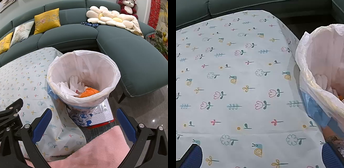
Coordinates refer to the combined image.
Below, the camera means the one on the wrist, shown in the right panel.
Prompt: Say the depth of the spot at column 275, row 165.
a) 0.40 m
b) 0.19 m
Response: b)

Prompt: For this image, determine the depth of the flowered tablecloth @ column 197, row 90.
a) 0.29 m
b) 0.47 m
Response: a)

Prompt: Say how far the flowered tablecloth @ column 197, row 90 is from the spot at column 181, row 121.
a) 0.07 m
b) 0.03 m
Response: a)

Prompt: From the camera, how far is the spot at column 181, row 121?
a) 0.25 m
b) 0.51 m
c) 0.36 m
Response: a)

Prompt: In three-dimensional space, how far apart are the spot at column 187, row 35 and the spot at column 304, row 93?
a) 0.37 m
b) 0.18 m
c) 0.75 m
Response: a)

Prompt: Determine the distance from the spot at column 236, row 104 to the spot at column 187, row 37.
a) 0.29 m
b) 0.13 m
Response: a)

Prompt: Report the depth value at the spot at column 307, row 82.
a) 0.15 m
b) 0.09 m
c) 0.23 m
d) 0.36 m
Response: c)

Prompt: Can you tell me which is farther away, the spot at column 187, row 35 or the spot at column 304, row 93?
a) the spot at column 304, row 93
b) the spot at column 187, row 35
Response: b)

